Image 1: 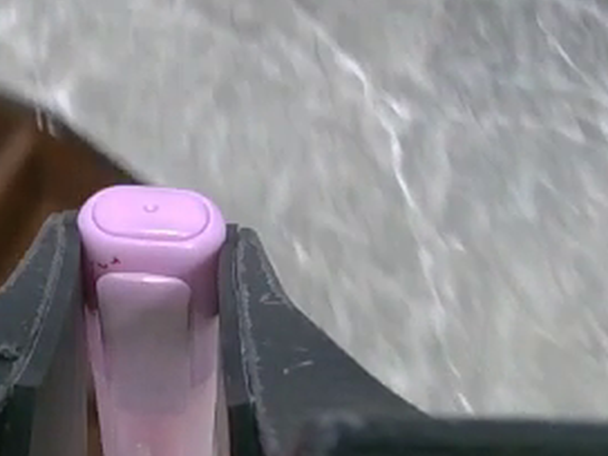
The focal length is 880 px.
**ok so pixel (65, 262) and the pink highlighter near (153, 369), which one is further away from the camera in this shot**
pink highlighter near (153, 369)

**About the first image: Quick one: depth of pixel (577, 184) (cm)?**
52.1

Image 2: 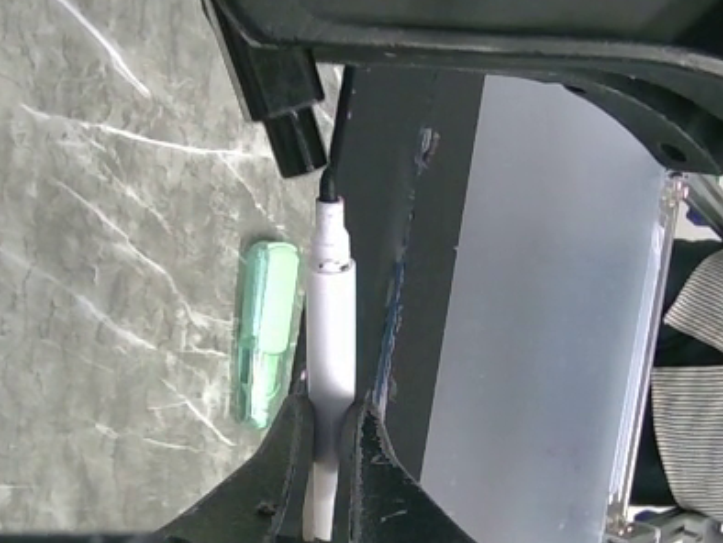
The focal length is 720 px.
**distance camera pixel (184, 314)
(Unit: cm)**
29.8

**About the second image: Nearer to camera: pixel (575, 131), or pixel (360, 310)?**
pixel (360, 310)

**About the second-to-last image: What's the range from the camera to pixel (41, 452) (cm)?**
8.0

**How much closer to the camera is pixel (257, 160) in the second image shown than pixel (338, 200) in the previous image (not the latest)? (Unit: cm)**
15.5

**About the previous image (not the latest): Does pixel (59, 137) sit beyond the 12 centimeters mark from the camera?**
yes

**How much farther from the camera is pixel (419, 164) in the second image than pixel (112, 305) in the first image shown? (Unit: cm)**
27.4

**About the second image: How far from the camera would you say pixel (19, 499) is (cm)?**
24.7

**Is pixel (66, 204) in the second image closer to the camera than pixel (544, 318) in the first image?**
yes

